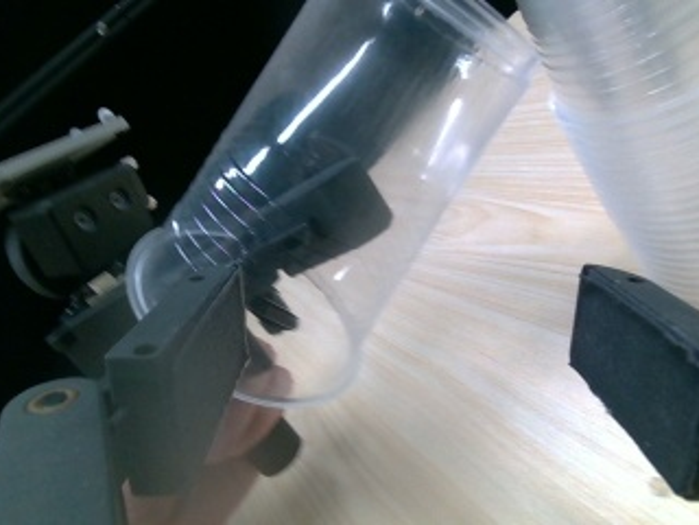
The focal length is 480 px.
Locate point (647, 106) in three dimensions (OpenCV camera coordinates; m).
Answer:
(0.085, -0.044, 0.131)

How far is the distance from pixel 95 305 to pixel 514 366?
176 mm

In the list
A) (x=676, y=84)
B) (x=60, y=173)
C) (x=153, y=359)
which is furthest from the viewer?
(x=60, y=173)

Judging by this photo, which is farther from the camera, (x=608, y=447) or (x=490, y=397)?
(x=490, y=397)

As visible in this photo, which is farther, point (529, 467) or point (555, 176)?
point (555, 176)

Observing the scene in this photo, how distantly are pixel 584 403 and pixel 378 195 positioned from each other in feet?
0.404

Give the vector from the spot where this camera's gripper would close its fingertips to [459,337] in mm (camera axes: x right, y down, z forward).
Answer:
(48, 35, 146)

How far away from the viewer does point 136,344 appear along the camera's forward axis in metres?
0.069

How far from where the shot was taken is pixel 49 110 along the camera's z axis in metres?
1.082

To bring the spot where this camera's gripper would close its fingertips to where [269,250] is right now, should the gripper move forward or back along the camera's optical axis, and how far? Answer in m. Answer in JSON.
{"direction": "forward", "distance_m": 0.027}

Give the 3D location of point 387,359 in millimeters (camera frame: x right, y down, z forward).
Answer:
(23, 59, 287)

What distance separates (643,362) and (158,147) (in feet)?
4.262

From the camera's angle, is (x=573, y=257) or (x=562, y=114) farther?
(x=573, y=257)

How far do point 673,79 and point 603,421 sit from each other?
12.0cm

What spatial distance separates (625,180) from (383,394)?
169 mm

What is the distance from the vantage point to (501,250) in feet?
0.933

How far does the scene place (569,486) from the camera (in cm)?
16.7

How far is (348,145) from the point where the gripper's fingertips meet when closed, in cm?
4.3

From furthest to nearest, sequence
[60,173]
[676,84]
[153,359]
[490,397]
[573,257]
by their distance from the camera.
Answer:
1. [573,257]
2. [490,397]
3. [60,173]
4. [676,84]
5. [153,359]

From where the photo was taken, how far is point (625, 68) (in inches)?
5.08

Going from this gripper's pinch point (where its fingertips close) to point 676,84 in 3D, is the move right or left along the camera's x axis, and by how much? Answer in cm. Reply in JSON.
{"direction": "right", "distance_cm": 7.6}

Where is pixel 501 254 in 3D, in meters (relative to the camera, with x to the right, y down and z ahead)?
(0.091, -0.005, 0.282)

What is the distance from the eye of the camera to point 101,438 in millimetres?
56

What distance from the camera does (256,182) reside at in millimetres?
131

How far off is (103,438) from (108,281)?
0.457 ft

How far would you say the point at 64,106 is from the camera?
3.606 feet

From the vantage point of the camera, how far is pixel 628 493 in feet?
0.503
